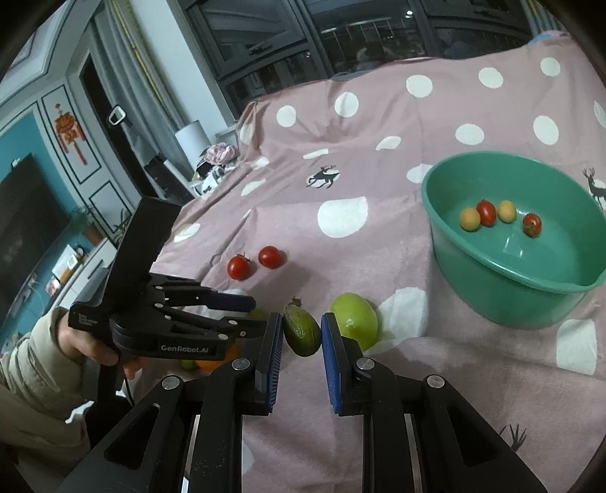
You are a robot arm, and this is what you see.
### Quick one: the surface at column 178, row 273 or the surface at column 431, row 382, which is farther out from the camera?
A. the surface at column 178, row 273 B. the surface at column 431, row 382
A. the surface at column 178, row 273

### What's the range from the camera to the surface at column 196, row 398?
A. 29 mm B. 62 mm
B. 62 mm

### What's the distance from my viewpoint to the surface at column 254, row 272?
A. 46 mm B. 86 mm C. 306 mm D. 162 mm
C. 306 mm

### What's the distance from my viewpoint to the surface at column 366, row 222?
A. 575 mm B. 277 mm C. 1196 mm D. 2484 mm
B. 277 mm

### Would you say the surface at column 295, row 257 sits under 190 mm away from the camera?
A. No B. Yes
A. No

### Compute the depth of the surface at column 334, row 141 in camera coordinates.
A. 1085 mm B. 578 mm
B. 578 mm

### Report the point-to-point distance between the surface at column 334, row 141 and the surface at column 178, row 273.
A. 1430 mm B. 507 mm C. 851 mm D. 2404 mm
B. 507 mm

